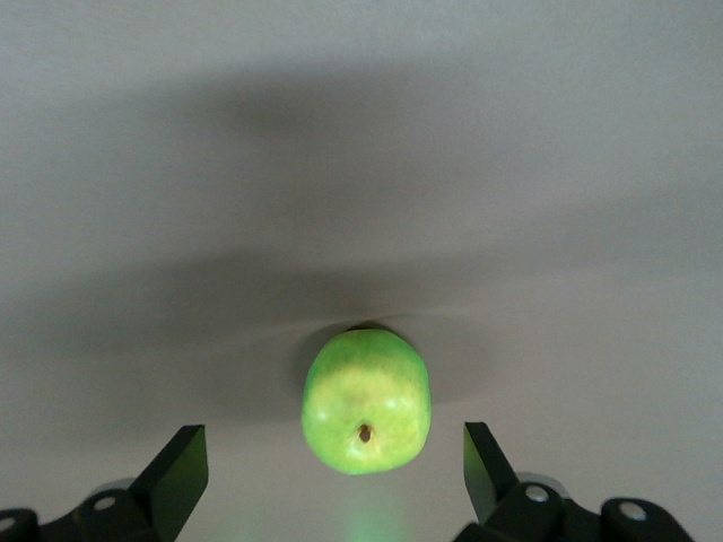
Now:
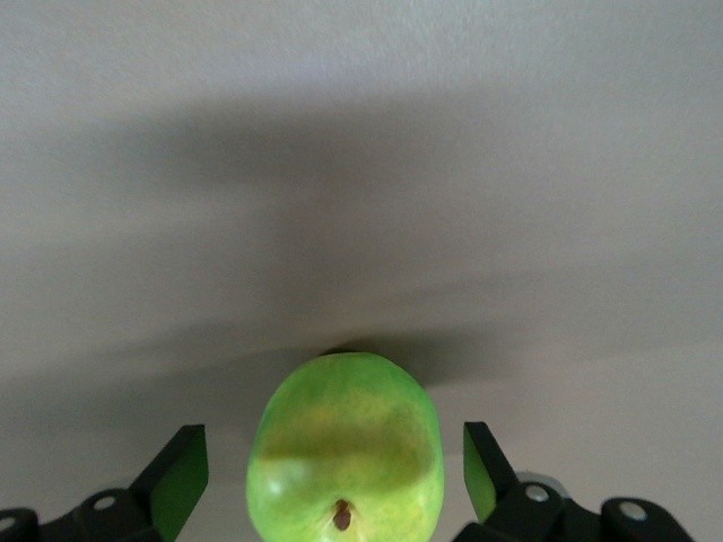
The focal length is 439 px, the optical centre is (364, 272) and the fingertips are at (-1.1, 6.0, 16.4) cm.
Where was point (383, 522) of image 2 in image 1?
[391, 436]
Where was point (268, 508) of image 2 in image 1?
[319, 427]
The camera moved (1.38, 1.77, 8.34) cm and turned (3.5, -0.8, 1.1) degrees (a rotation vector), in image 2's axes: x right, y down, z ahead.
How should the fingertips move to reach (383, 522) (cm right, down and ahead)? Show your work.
In image 1: (391, 436)
Lens distortion: small
Corrected for the turn = (391, 436) rotated by (-3.5, 0.8, -1.1) degrees = (401, 467)
Parallax in y = 467 - 522 = -55 px
Pixels from centre = 467 - 272 = 195 px
Depth = (focal length * move down - pixels from centre * move ahead) / parallax = (439 * 1.77 - 195 * 8.34) / (-55) = (777.03 - 1626.3) / (-55) = -849.27 / (-55) = 15.4 cm
Right of the camera = (x - centre x) * depth / focal length = (383 - 364) * 15.4 / 439 = 0.7 cm
Down from the camera = (y - centre y) * depth / focal length = (522 - 272) * 15.4 / 439 = 8.8 cm
From the fingertips = (right, down, depth) - fingertips = (0.7, 8.8, 15.4) - (-1.1, 6.0, 16.4) = (1.8, 2.8, -1.0) cm
Between the fingers? no
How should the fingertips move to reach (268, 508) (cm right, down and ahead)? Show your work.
In image 1: (319, 427)
Lens distortion: small
Corrected for the turn = (319, 427) rotated by (-3.5, 0.8, -1.1) degrees = (327, 458)
Parallax in x = 327 - 268 = 59 px
Pixels from centre = 327 - 364 = -37 px
Depth = (focal length * move right - pixels from centre * move ahead) / parallax = (439 * 1.38 - (-37) * 8.34) / 59 = (605.82 - (-308.58)) / 59 = 914.4 / 59 = 15.5 cm
Right of the camera = (x - centre x) * depth / focal length = (268 - 364) * 15.5 / 439 = -3.4 cm
Down from the camera = (y - centre y) * depth / focal length = (508 - 272) * 15.5 / 439 = 8.3 cm
From the fingertips = (right, down, depth) - fingertips = (-3.4, 8.3, 15.5) - (-1.1, 6.0, 16.4) = (-2.3, 2.3, -0.9) cm
Between the fingers? no
